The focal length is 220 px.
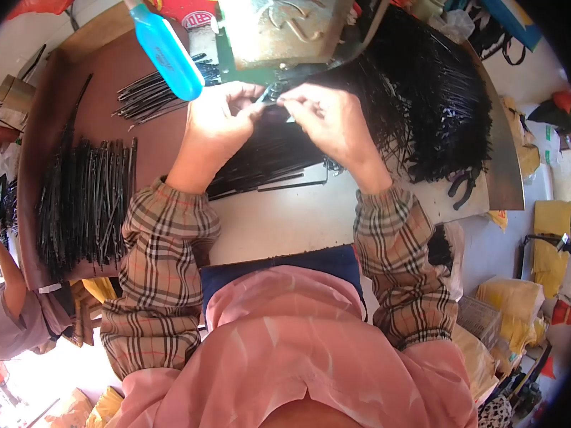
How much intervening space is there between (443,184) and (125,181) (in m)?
0.569

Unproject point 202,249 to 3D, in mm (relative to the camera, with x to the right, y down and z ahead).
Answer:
(-108, 46, 270)

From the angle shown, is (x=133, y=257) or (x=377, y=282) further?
(x=377, y=282)

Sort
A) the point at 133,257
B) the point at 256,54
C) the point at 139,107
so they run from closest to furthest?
the point at 256,54, the point at 133,257, the point at 139,107

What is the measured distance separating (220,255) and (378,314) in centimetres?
24.7

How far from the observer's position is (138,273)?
0.193 m

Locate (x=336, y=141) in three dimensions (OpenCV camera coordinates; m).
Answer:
(0.053, -0.074, 0.211)

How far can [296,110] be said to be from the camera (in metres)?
0.237

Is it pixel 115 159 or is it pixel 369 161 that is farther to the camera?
pixel 115 159

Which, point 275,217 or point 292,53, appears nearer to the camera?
point 292,53

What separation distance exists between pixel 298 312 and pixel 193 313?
0.155 m

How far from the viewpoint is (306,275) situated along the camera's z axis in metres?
0.403

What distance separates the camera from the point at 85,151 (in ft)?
0.876

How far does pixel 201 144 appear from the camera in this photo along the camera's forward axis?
177mm

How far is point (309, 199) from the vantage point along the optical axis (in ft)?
1.048

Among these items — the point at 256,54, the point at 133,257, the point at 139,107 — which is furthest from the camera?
the point at 139,107

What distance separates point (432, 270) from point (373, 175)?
0.148 meters

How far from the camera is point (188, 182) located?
180 millimetres

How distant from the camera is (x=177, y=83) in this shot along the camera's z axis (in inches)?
4.48

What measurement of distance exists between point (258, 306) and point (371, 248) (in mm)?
189

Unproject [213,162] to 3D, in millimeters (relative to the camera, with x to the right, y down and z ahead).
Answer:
(-66, -49, 192)

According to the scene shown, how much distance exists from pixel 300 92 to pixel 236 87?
72mm

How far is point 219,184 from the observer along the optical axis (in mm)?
312
